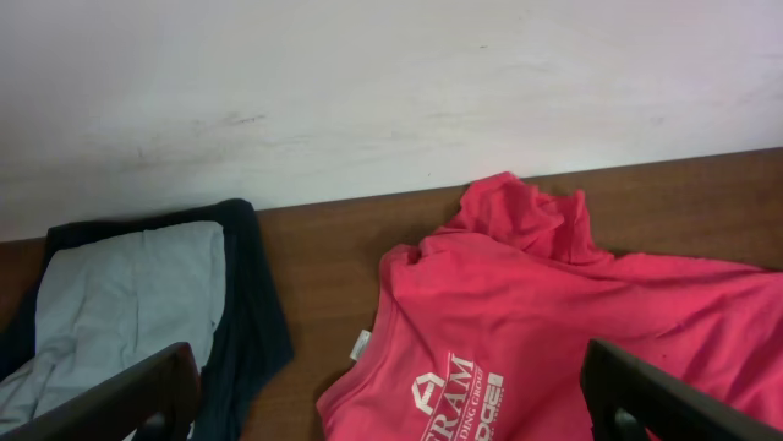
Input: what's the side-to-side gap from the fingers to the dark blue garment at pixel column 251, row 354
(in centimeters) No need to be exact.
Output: Left: 15 cm.
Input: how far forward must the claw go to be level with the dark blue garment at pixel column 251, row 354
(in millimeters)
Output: 244 mm.
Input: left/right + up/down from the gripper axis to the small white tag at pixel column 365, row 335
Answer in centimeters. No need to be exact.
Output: Left: 3 cm, down: 24 cm.
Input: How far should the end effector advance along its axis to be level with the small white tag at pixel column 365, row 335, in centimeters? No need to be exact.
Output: 28 cm.
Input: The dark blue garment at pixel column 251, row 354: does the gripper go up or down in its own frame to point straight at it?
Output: Down.
